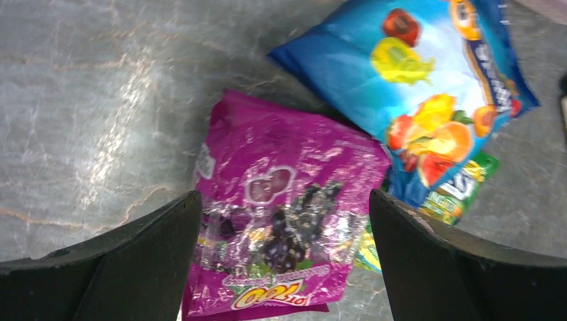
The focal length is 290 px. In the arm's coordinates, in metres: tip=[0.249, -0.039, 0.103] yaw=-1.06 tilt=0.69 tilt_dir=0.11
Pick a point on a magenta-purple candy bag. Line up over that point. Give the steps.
Magenta-purple candy bag: pixel (290, 170)
Going straight down, the gripper lands at: (266, 176)
Gap right in the image ≈ 0.019 m
Gap up in the image ≈ 0.001 m
Image right, in the arm's axes = (cos(yaw), sin(yaw)) = (cos(-1.06), sin(-1.06)) = (0.489, -0.872)
Image up, in the arm's axes = (-sin(yaw), cos(yaw)) = (0.872, 0.489)
Move = gap right × image right + gap up × image up = 0.019 × (0.489, -0.872) + 0.001 × (0.872, 0.489) = (0.010, -0.016) m
Goal = tip + move = (0.249, -0.039) + (0.010, -0.016) = (0.259, -0.055) m
Distance to move = √(0.010² + (-0.016)²) = 0.019 m
Lined up before moving (within 0.02 m)? 0.019 < 0.02, so yes
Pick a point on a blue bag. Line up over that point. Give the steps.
Blue bag: pixel (408, 61)
Going straight down, the gripper lands at: (266, 176)
Gap right in the image ≈ 0.105 m
Gap up in the image ≈ 0.072 m
Image right, in the arm's axes = (cos(yaw), sin(yaw)) = (cos(-1.06), sin(-1.06)) = (0.489, -0.872)
Image up, in the arm's axes = (-sin(yaw), cos(yaw)) = (0.872, 0.489)
Move = gap right × image right + gap up × image up = 0.105 × (0.489, -0.872) + 0.072 × (0.872, 0.489) = (0.114, -0.056) m
Goal = tip + move = (0.249, -0.039) + (0.114, -0.056) = (0.363, -0.095) m
Distance to move = √(0.114² + (-0.056)²) = 0.127 m
Lined up before moving (within 0.02 m)? 0.127 ≥ 0.02, so no
